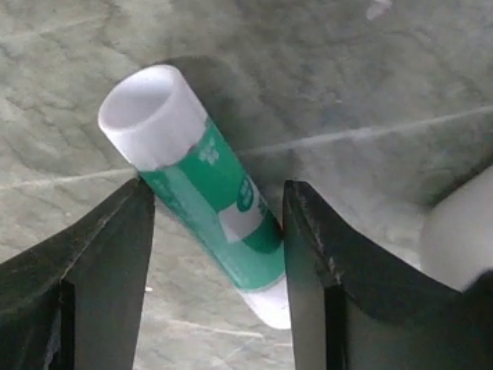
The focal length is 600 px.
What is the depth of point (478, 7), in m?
0.125
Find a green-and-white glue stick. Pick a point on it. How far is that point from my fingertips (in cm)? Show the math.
Where the fingertips would meet: at (217, 195), depth ≈ 14.9 cm
Green-and-white glue stick: at (197, 171), depth ≈ 12.7 cm
Forward = object depth - fingertip depth = 12.7 - 14.9 = -2.2 cm
Right of the fingertips ≈ -0.3 cm
Down from the fingertips ≈ -0.8 cm
Total distance = √(forward² + right² + down²) = √((-2.2)² + (-0.3)² + (-0.8)²) = 2.4 cm
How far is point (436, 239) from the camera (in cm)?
14.8
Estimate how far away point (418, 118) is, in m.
0.143
